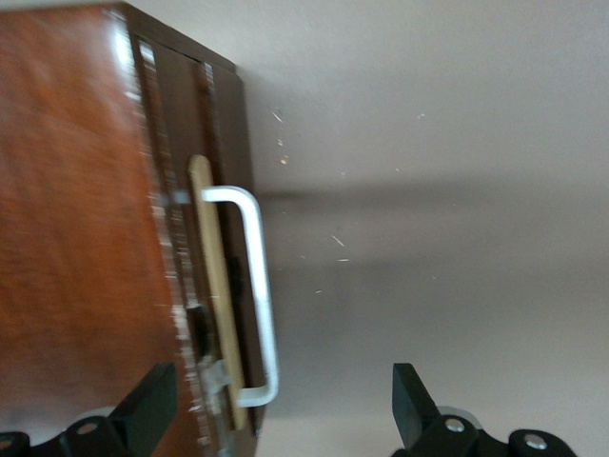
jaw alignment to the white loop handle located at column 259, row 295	0.02 m left and 0.01 m up
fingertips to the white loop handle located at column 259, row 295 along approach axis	0.08 m
